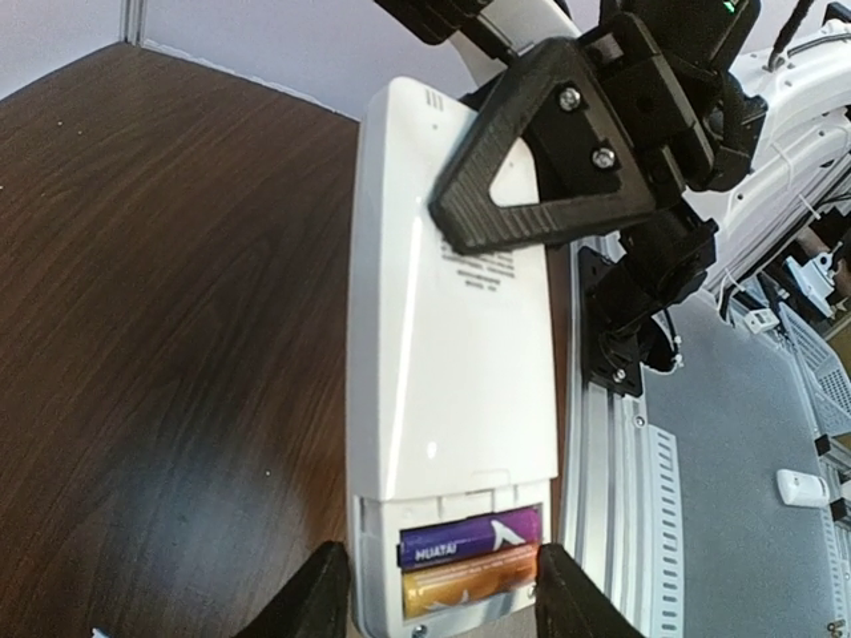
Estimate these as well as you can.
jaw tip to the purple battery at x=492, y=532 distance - 1.4cm.
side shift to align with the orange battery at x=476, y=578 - Right: 0.8cm.
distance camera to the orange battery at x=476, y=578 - 8.9cm.
